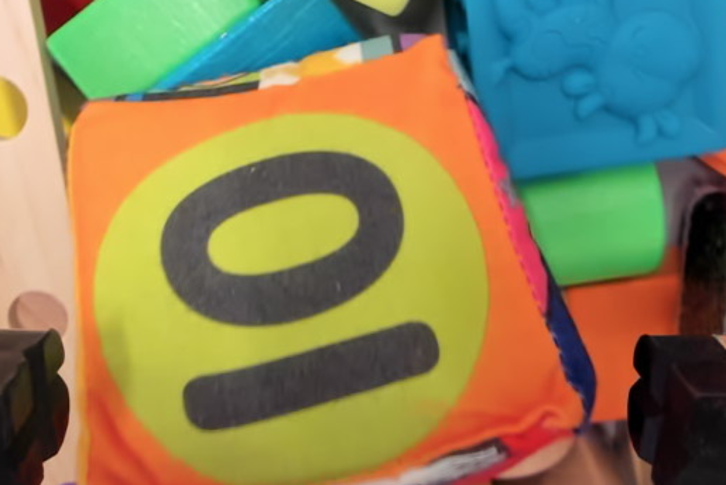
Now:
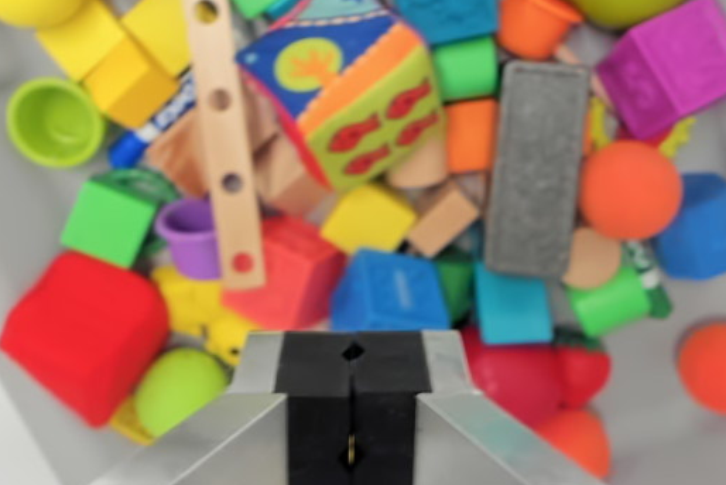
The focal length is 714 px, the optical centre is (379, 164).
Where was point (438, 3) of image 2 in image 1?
[584, 78]
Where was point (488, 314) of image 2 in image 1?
out of view
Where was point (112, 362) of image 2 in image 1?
out of view
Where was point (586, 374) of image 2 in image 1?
out of view
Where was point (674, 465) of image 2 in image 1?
out of view
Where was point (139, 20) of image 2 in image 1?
out of view
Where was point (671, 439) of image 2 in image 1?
out of view
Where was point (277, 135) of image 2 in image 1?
hidden
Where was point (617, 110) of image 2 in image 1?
out of view
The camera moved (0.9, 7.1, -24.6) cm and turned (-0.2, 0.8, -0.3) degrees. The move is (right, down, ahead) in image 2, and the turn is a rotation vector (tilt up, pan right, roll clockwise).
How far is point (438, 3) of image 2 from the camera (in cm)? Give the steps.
Same point in image 1: (584, 78)
Lens distortion: small
With the camera's turn undone = (584, 78) rotated by (0.2, -0.8, 0.3) degrees = (574, 77)
Disparity in x = 574 - 438 = 136 px
Pixels from centre = 574 - 379 = 195 px
Depth = (focal length * move right - pixels from centre * move ahead) / disparity = (714 * 0.9 - 195 * (-24.6)) / 136 = (642.6 - (-4797)) / 136 = 5439.6 / 136 = 40.0 cm
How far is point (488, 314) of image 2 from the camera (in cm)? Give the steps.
Same point in image 1: out of view, so can't triangulate
Depth by eye ≈ 46.4 cm
